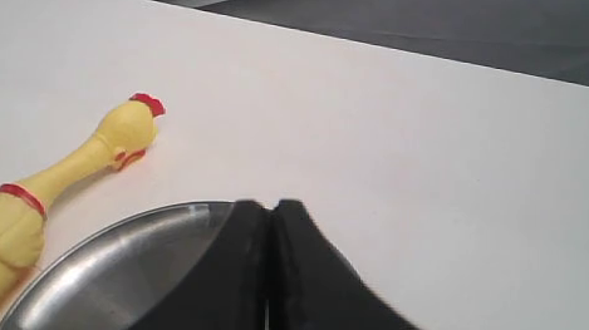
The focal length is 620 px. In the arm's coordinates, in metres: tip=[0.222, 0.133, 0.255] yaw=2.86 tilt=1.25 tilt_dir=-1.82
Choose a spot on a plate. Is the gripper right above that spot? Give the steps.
Plate: at (108, 292)
Spot straight below the gripper: below the image
Error right in the image ≈ -0.139 m
Error up in the image ≈ 0.201 m
Image right, in the arm's axes = (cos(yaw), sin(yaw)) = (cos(2.86), sin(2.86)) = (-0.961, 0.278)
Image up, in the arm's axes = (-sin(yaw), cos(yaw)) = (-0.278, -0.961)
Move = error right * image right + error up * image up = -0.139 * (-0.961, 0.278) + 0.201 * (-0.278, -0.961) = (0.078, -0.232) m
Target = tip + move = (0.222, 0.133) + (0.078, -0.232) = (0.300, -0.099) m
Length of the move = sqrt(0.078^2 + (-0.232)^2) = 0.245 m
Lined up (within 0.02 m)? 0.245 >= 0.02, so no
